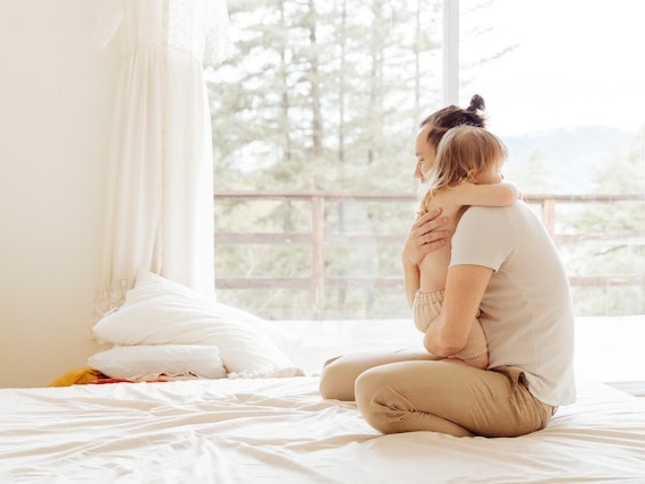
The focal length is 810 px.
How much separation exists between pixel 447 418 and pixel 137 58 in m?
2.25

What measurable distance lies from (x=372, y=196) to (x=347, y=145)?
0.27m

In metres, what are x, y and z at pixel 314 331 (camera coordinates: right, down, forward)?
(-0.04, 0.42, 3.82)

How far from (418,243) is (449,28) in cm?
222

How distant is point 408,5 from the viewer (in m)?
3.83

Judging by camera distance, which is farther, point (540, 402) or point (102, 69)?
point (102, 69)

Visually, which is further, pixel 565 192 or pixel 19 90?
pixel 565 192

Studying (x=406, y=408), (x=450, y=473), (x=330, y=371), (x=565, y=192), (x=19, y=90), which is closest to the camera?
(x=450, y=473)

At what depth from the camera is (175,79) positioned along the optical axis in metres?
3.41

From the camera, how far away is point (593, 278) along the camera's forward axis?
407cm

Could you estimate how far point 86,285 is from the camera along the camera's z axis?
344 cm

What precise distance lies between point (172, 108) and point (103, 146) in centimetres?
35

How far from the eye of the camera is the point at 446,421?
5.70 feet

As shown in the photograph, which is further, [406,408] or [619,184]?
[619,184]

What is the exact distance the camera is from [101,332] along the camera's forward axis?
2.94 meters

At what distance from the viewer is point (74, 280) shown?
3438 millimetres

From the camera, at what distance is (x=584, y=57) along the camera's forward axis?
13.2 feet

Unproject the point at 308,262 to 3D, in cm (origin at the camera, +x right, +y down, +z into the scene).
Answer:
(-6, 10, 380)

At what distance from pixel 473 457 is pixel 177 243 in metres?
2.10

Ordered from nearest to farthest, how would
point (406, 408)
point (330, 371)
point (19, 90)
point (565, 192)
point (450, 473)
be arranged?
point (450, 473) < point (406, 408) < point (330, 371) < point (19, 90) < point (565, 192)

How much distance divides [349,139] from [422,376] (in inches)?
87.2

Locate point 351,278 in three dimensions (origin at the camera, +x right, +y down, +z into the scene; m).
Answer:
(0.14, 0.17, 3.82)

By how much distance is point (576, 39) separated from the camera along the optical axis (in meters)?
4.01
